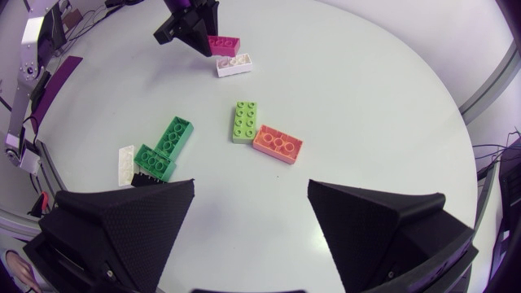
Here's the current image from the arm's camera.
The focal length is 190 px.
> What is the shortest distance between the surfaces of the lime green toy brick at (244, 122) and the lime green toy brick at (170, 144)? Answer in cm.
6.3 cm
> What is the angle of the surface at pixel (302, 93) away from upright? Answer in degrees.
90°
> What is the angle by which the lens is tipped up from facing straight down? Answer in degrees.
22°
